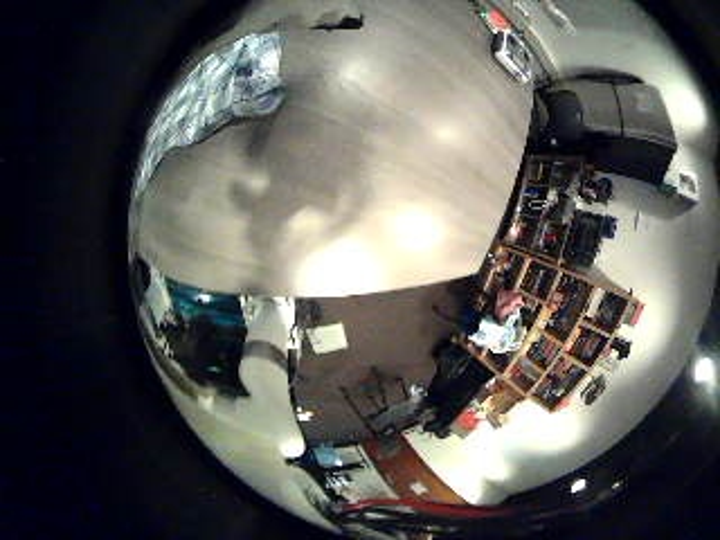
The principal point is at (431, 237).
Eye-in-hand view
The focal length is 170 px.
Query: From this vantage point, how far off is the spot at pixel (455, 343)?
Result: 200.1 cm
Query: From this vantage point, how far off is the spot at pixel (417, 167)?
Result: 31.7 cm
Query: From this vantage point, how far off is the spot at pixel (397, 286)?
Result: 36.9 cm
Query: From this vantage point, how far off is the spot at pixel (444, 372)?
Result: 157.5 cm
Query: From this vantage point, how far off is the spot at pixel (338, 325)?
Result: 108.7 cm
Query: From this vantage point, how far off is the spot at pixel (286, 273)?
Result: 22.8 cm
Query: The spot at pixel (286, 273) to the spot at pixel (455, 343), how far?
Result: 228.8 cm
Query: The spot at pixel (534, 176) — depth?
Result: 181.9 cm
